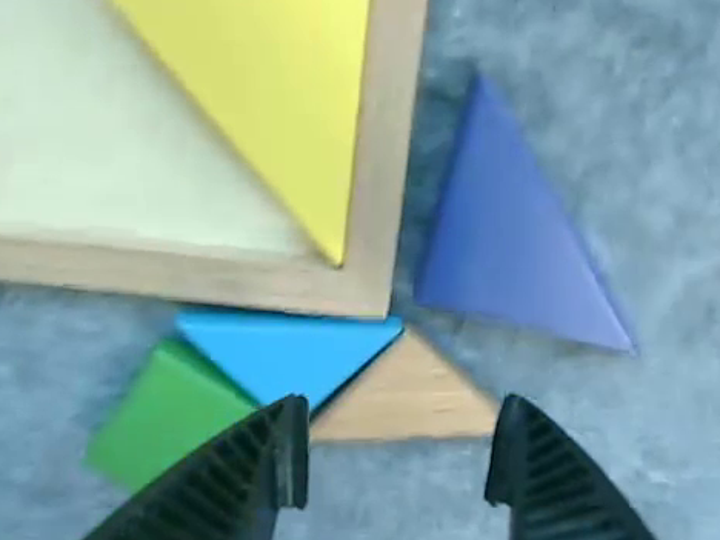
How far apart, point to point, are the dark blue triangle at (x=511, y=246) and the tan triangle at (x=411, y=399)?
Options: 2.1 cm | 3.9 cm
3.9 cm

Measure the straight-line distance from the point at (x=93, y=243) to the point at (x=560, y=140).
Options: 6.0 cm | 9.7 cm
9.7 cm

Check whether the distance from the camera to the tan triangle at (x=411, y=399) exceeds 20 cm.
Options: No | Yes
No

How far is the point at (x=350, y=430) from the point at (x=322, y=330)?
2.4 cm

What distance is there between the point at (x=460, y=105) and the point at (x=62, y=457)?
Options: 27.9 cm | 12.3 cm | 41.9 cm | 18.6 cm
12.3 cm

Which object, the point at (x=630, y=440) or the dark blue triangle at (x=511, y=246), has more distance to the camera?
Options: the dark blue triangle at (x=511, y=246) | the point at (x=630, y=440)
the point at (x=630, y=440)

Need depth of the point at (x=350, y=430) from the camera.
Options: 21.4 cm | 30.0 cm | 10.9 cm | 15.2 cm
15.2 cm

